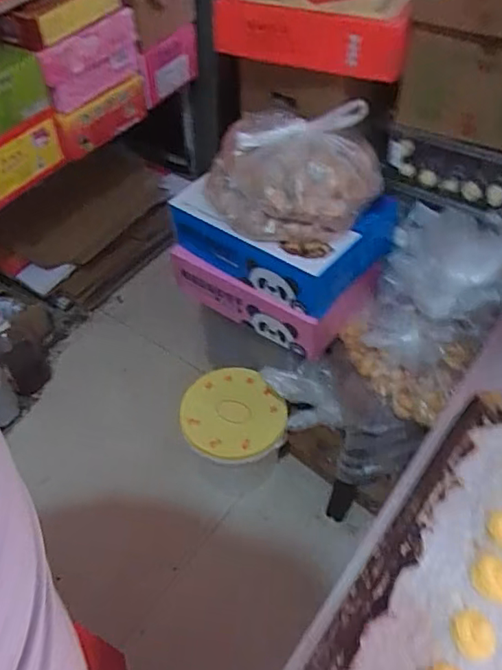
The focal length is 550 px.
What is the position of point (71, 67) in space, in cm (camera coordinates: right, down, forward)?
(-43.0, -63.7, 134.5)

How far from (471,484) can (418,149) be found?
0.694 metres

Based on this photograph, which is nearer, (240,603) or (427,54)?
(427,54)

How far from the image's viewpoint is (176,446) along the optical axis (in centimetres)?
164.1

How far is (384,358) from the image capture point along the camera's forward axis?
112.1 centimetres

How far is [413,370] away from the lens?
1.087m

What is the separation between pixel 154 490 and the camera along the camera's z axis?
61.88 inches

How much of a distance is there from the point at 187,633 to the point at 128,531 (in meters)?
0.323

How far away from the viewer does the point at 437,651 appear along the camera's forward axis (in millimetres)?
519

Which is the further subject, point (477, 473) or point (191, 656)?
point (191, 656)

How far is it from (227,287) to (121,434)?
0.716 metres

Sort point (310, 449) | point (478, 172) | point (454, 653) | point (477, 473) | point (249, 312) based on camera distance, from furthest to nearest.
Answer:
point (310, 449) → point (249, 312) → point (478, 172) → point (477, 473) → point (454, 653)

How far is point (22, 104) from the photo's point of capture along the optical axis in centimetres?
133.4

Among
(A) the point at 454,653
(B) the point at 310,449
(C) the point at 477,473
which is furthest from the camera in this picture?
(B) the point at 310,449

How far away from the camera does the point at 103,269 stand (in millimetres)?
1869

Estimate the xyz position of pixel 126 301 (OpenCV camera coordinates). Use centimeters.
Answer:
(-42.7, -11.1, 187.1)

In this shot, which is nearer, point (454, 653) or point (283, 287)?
point (454, 653)

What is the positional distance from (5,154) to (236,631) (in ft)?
4.520

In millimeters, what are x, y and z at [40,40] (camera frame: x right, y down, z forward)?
(-480, -667, 1280)

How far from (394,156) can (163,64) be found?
757 mm

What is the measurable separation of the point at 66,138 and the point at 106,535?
43.25 inches

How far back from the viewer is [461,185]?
1.085 meters

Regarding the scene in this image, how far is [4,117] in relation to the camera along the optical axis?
1301 millimetres
